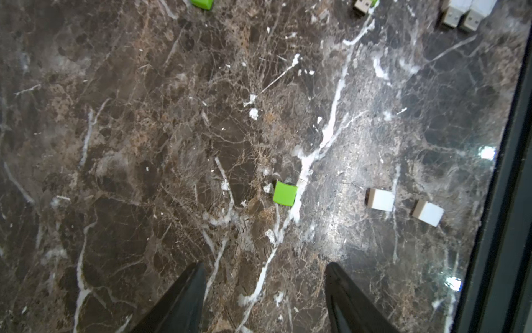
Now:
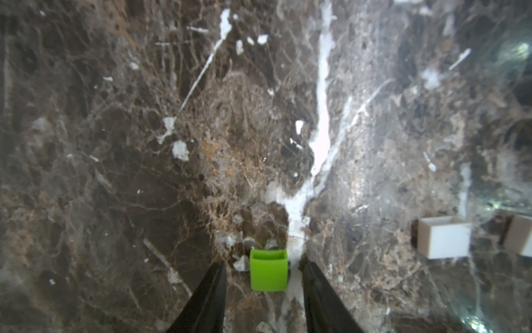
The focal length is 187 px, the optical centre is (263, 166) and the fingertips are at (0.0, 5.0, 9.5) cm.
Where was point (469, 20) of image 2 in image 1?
[407, 95]
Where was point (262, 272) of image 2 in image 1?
[282, 192]
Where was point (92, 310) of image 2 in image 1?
[165, 194]
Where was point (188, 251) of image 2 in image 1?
[239, 172]
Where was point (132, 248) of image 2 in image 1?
[206, 161]
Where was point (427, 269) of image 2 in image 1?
[370, 219]
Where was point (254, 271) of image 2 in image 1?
[277, 191]
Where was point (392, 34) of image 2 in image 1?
[372, 90]
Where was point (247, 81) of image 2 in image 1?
[299, 89]
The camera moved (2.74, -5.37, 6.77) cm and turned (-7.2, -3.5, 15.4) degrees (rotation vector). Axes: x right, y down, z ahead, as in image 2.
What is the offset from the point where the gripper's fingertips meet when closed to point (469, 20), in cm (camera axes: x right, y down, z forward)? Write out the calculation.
Same point in image 1: (407, 95)
Lens distortion: small
With the camera's turn undone = (407, 95) rotated by (7.2, 3.5, -15.4) degrees = (407, 19)
Shift in x = 407 - 469 = -62 px
Pixels from centre = 407 - 263 = 144 px
Depth = (focal length * move right - pixels from centre * move ahead) / shift = (187 * 2.74 - 144 * 6.77) / (-62) = (512.38 - 974.88) / (-62) = -462.5 / (-62) = 7.5 cm
Right of the camera: about 8.3 cm
Down from the camera: about -5.5 cm
Offset = (right, down, depth) - fingertips = (8.3, -5.5, 7.5) - (0.0, 5.0, 9.5) = (8.3, -10.5, -2.0) cm
Is that point where the fingertips would close? no
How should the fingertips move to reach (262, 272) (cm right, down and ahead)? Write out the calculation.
Same point in image 1: (282, 192)
Lens distortion: small
With the camera's turn undone = (282, 192) rotated by (7.2, 3.5, -15.4) degrees = (296, 161)
Shift in y = 161 - 272 = -111 px
Pixels from centre = 161 - 166 = -5 px
Depth = (focal length * move down - pixels from centre * move ahead) / shift = (187 * (-5.37) - (-5) * 6.77) / (-111) = (-1004.19 - (-33.85)) / (-111) = -970.34 / (-111) = 8.7 cm
Right of the camera: about -0.1 cm
Down from the camera: about 4.6 cm
Offset = (right, down, depth) - fingertips = (-0.1, 4.6, 8.7) - (0.0, 5.0, 9.5) = (-0.1, -0.4, -0.8) cm
Is that point where the fingertips would close? yes
